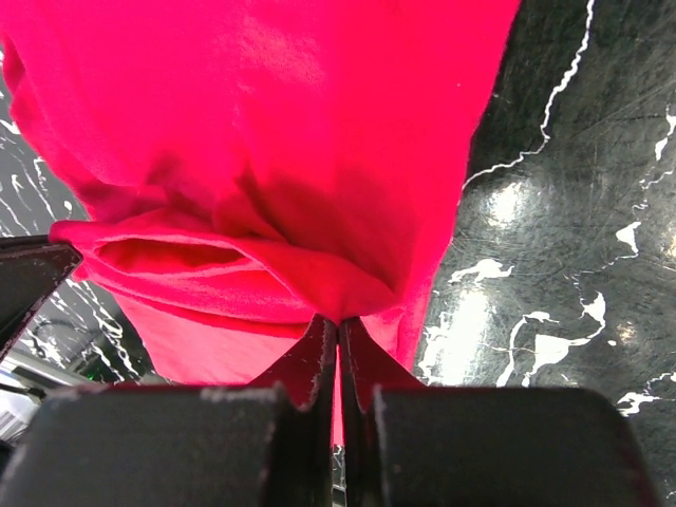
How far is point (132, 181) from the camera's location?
180 millimetres

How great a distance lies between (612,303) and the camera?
0.149 metres

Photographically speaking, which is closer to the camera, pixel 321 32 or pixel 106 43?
pixel 321 32

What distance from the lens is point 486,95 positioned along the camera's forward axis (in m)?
0.119

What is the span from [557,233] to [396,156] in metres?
0.061

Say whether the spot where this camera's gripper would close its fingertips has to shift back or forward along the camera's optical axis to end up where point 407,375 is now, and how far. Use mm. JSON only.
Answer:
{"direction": "back", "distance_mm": 62}

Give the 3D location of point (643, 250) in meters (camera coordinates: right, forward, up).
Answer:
(0.098, 0.133, 0.002)

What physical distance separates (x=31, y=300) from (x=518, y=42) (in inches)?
8.60

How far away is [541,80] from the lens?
114 millimetres

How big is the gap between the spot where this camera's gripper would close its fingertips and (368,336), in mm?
40

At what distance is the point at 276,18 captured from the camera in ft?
0.392

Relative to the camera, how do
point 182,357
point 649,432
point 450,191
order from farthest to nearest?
point 182,357, point 649,432, point 450,191

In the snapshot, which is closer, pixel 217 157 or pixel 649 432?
pixel 217 157

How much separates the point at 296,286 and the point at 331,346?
47mm

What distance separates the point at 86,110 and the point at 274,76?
0.088 meters

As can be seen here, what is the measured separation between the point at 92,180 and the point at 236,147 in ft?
0.292

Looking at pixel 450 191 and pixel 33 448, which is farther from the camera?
pixel 450 191

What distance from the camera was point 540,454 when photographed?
31 mm

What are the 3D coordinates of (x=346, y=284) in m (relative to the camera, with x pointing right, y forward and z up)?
(0.002, 0.150, -0.010)

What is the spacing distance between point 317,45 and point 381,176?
4.5cm

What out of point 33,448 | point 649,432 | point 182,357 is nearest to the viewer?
point 33,448

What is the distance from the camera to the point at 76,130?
16.8 centimetres

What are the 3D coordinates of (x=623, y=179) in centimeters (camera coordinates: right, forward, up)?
(8.4, 12.2, 2.4)

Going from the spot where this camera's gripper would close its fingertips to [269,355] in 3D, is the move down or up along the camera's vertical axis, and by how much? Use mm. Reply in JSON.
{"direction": "down", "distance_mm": 34}

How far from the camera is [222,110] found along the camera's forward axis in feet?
0.474

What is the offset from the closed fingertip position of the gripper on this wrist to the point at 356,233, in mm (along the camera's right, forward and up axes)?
(7, 5, 28)

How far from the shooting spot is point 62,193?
0.238 metres
